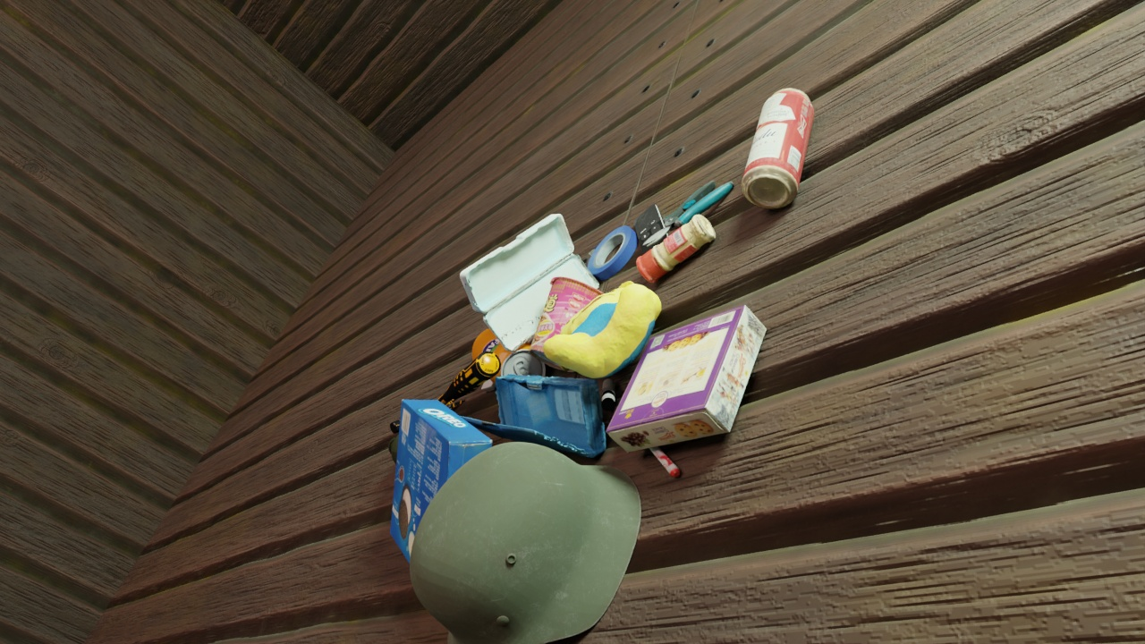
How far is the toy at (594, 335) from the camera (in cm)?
100.5
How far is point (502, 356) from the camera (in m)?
1.326
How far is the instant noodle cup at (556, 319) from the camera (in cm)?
113.7
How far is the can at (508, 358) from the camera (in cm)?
122.2
